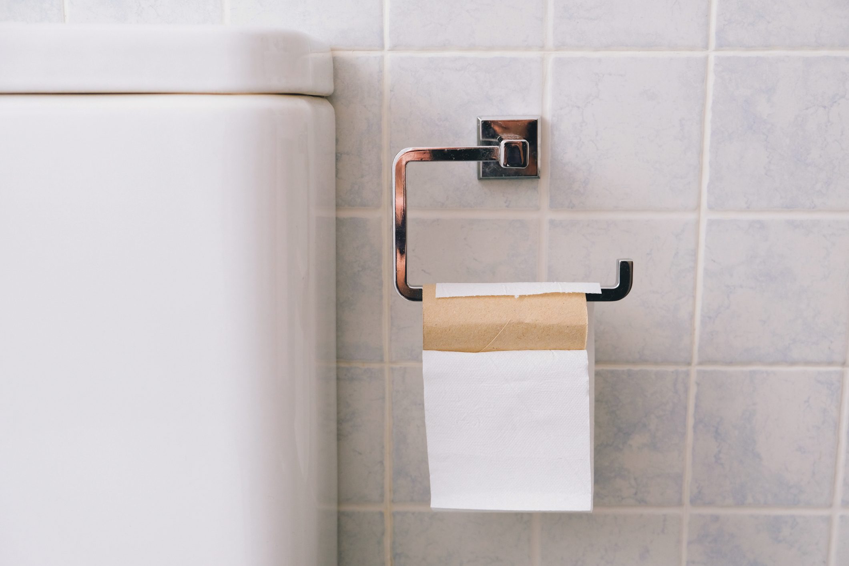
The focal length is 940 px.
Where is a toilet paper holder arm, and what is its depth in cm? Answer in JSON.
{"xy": [464, 157], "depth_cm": 58.7}
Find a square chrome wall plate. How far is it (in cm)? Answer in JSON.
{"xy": [511, 146], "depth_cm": 58.3}
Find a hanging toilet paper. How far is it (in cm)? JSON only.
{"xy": [509, 428], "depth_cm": 56.9}
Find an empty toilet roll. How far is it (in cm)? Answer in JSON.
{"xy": [503, 322], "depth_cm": 56.1}
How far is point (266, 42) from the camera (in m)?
0.519
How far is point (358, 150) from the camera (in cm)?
63.8
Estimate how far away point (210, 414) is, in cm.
52.3
